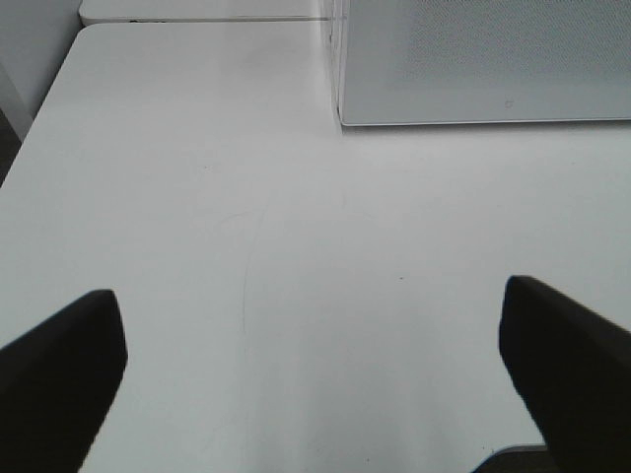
[request] Operator question: how far should I jog the arm left/right and up/down to center on the white microwave oven at (483, 59)? No need to be exact.
[reply] right by 7 in, then up by 2 in
[request] depth from camera for the white microwave oven at (483, 59)
No need to be exact.
[reply] ~19 in
